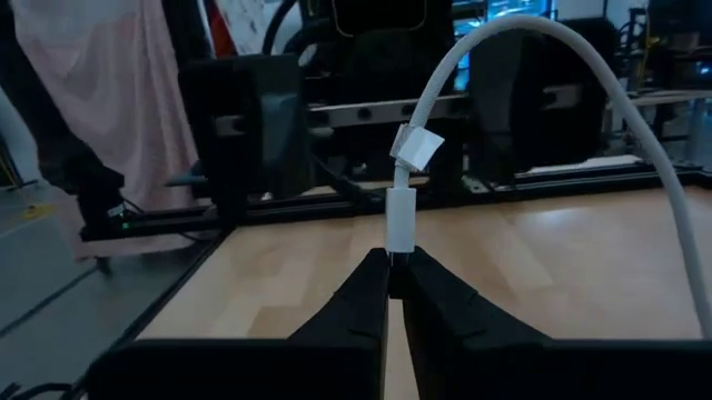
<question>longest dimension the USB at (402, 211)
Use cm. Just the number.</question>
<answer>1.8</answer>
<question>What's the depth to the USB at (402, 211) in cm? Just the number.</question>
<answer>10.0</answer>
